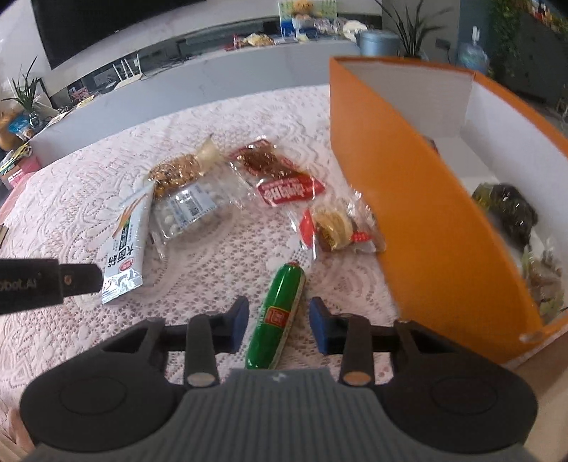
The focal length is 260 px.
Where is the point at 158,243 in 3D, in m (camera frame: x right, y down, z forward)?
(-0.118, 0.002, 0.241)

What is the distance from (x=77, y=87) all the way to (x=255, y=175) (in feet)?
6.954

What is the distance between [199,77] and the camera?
132.9cm

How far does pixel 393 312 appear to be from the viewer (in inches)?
7.13

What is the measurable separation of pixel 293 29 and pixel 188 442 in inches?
75.17

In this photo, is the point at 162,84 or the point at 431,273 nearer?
the point at 431,273

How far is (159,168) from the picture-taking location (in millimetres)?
300

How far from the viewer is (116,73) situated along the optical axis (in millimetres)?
1304

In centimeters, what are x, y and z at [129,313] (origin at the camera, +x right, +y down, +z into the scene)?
(-13.2, 6.4, 20.1)

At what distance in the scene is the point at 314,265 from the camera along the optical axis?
214mm

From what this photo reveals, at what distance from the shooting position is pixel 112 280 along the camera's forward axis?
211 millimetres

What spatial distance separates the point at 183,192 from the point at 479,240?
25.8 centimetres

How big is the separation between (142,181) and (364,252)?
0.289 m

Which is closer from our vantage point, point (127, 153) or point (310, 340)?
point (310, 340)

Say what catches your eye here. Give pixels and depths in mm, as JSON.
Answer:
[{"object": "dark wrapped snack", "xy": [507, 206], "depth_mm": 195}, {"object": "green sausage stick", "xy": [278, 315], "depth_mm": 168}, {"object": "orange box", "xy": [419, 220], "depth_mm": 132}]

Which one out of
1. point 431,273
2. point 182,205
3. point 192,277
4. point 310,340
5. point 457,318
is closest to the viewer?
point 457,318

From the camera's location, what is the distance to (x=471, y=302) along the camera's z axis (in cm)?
9.0

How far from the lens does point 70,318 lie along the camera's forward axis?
7.86 inches
